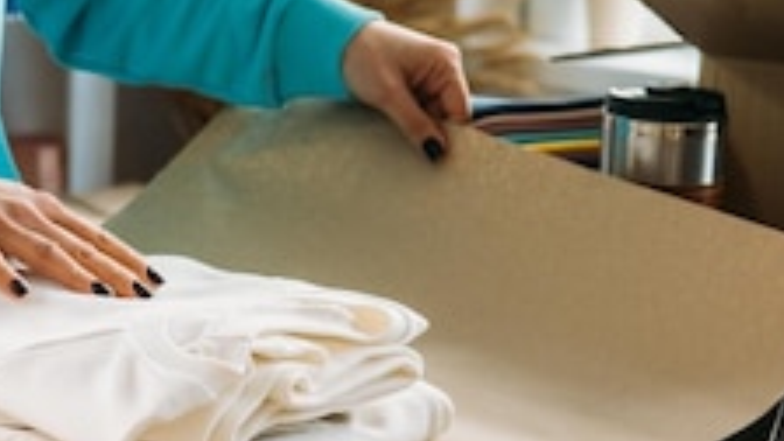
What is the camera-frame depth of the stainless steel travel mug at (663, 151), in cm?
184.3
